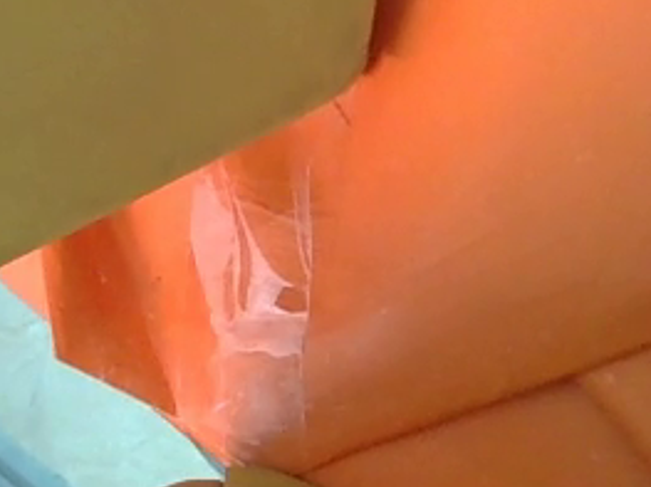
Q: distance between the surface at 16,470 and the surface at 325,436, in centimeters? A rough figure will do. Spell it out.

thirty-eight centimetres

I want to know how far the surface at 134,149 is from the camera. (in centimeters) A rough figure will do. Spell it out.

six centimetres

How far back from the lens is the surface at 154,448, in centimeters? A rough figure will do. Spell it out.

thirty-six centimetres

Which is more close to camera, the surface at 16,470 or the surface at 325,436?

the surface at 325,436

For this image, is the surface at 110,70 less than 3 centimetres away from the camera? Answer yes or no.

no

